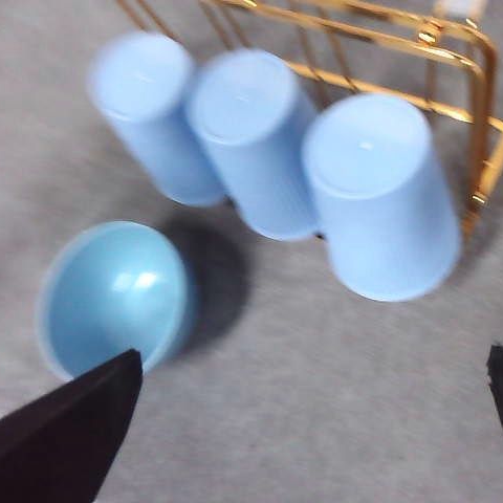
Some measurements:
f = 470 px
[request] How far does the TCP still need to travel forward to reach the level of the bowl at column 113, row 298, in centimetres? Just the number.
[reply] 24.3
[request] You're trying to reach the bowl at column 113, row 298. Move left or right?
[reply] left
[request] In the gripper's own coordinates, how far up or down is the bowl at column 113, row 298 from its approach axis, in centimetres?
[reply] 10.4 down
